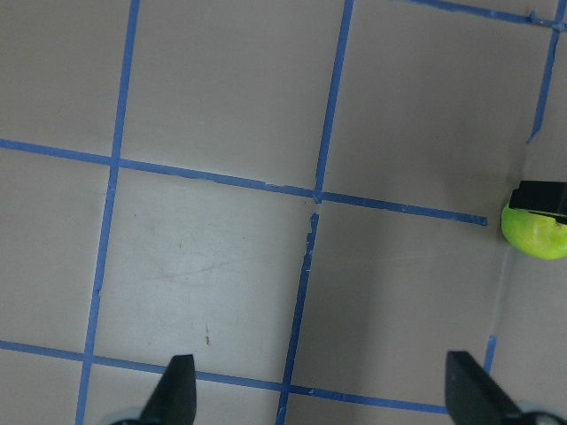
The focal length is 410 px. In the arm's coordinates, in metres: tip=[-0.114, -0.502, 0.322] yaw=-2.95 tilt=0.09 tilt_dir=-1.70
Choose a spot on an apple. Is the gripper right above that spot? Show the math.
Apple: at (534, 234)
Going straight down, the gripper lands at: (291, 254)
Error right in the picture ≈ 0.256 m
Error up in the picture ≈ 0.023 m
Picture right, in the arm's axes = (cos(yaw), sin(yaw)) = (cos(-2.95), sin(-2.95)) = (-0.982, -0.190)
Picture up, in the arm's axes = (-sin(yaw), cos(yaw)) = (0.190, -0.982)
Move = error right × picture right + error up × picture up = 0.256 × (-0.982, -0.190) + 0.023 × (0.190, -0.982) = (-0.247, -0.071) m
Target = tip + move = (-0.114, -0.502) + (-0.247, -0.071) = (-0.361, -0.573) m
Distance to move = √((-0.247)² + (-0.071)²) = 0.257 m
Lined up (within 0.02 m)? 0.257 ≥ 0.02, so no
